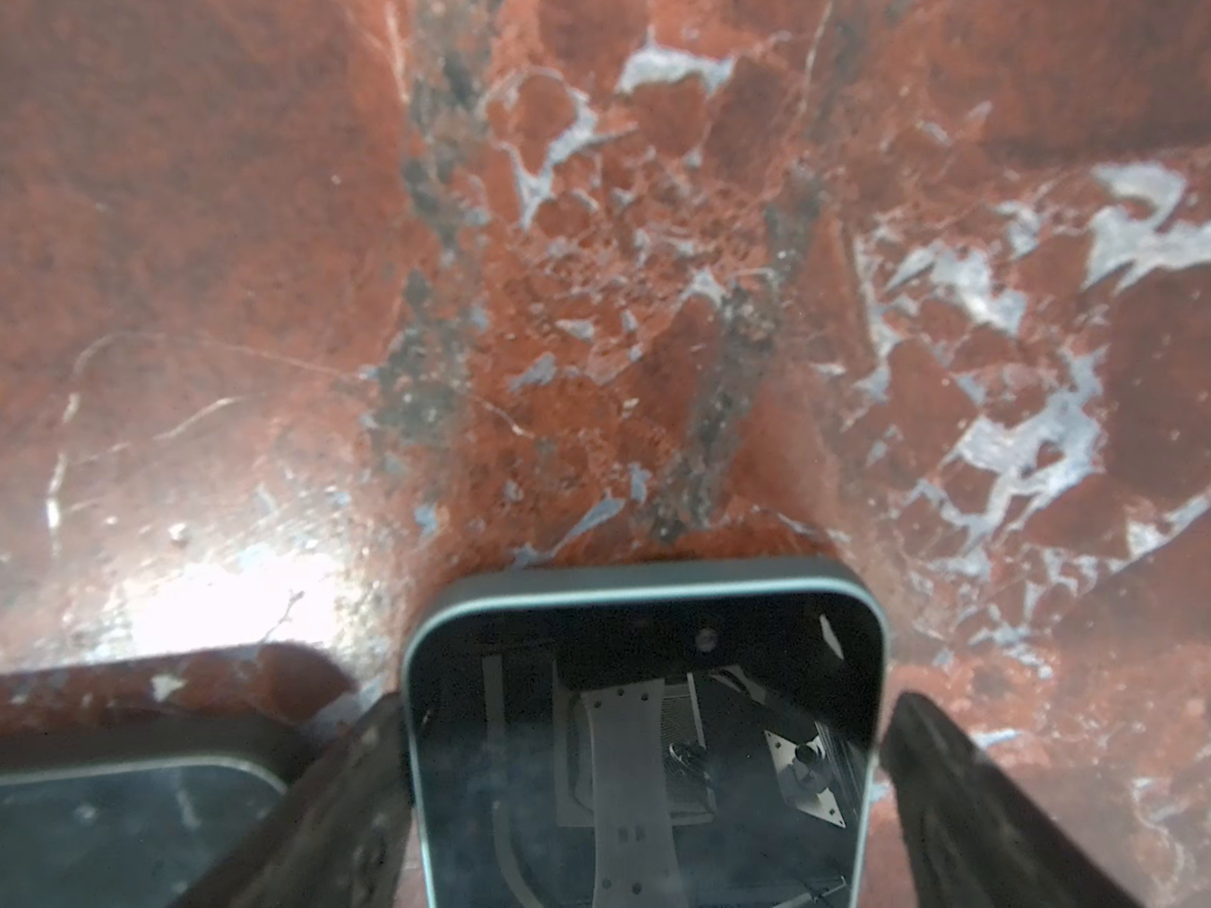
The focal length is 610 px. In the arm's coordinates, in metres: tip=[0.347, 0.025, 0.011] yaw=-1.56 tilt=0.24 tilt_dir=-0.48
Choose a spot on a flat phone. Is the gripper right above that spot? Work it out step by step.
Flat phone: at (644, 744)
Spot straight below the gripper: (637, 721)
Error right in the image ≈ 0.001 m
Error up in the image ≈ -0.001 m
Image right, in the arm's axes = (cos(yaw), sin(yaw)) = (cos(-1.56), sin(-1.56)) = (0.011, -1.000)
Image up, in the arm's axes = (-sin(yaw), cos(yaw)) = (1.000, 0.011)
Move = error right × image right + error up × image up = 0.001 × (0.011, -1.000) + (-0.001) × (1.000, 0.011) = (-0.001, -0.001) m
Target = tip + move = (0.347, 0.025) + (-0.001, -0.001) = (0.346, 0.024) m
Distance to move = √((-0.001)² + (-0.001)²) = 0.001 m
Lined up (within 0.02 m)? 0.001 < 0.02, so yes
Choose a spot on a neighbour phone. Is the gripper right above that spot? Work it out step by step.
Neighbour phone: at (39, 801)
Spot straight below the gripper: (637, 721)
Error right in the image ≈ -0.082 m
Error up in the image ≈ 0.000 m
Image right, in the arm's axes = (cos(yaw), sin(yaw)) = (cos(-1.56), sin(-1.56)) = (0.011, -1.000)
Image up, in the arm's axes = (-sin(yaw), cos(yaw)) = (1.000, 0.011)
Move = error right × image right + error up × image up = -0.082 × (0.011, -1.000) + 0.000 × (1.000, 0.011) = (-0.001, 0.082) m
Target = tip + move = (0.347, 0.025) + (-0.001, 0.082) = (0.346, 0.107) m
Distance to move = √((-0.001)² + 0.082²) = 0.082 m
Lined up (within 0.02 m)? 0.082 ≥ 0.02, so no
